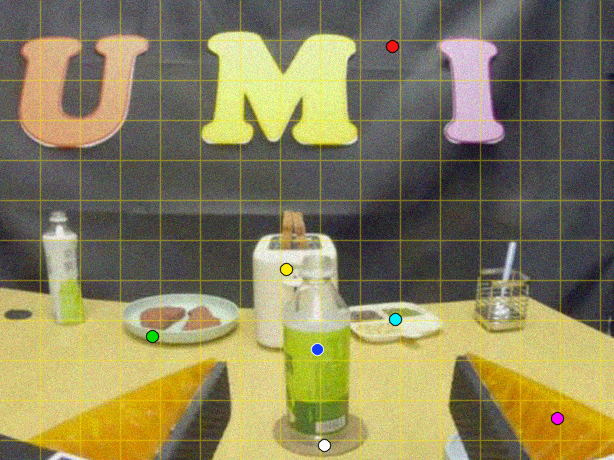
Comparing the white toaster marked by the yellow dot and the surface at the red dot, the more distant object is the surface at the red dot.
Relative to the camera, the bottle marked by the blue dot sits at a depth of 38 centimetres.
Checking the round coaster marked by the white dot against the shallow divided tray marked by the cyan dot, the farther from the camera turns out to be the shallow divided tray.
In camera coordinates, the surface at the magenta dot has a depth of 10 centimetres.
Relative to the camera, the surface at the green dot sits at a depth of 64 centimetres.
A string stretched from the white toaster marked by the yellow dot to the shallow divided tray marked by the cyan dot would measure 24 centimetres.
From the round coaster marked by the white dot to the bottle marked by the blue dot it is 12 centimetres.
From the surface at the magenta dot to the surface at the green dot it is 63 centimetres.
